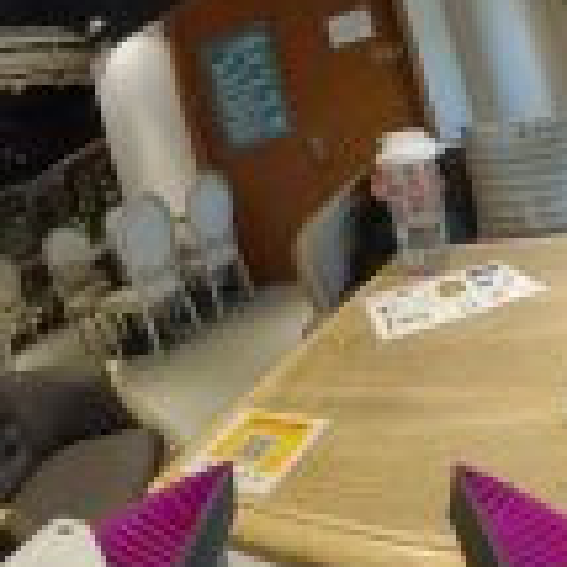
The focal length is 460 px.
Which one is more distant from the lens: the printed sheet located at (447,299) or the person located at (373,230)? The person
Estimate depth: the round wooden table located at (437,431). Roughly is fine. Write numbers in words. Thirteen inches
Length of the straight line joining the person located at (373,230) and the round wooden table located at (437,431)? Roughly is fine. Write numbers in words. Forty-seven inches
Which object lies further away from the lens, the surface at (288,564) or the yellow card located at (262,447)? The yellow card located at (262,447)
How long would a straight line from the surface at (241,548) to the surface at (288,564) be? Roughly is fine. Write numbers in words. Two inches
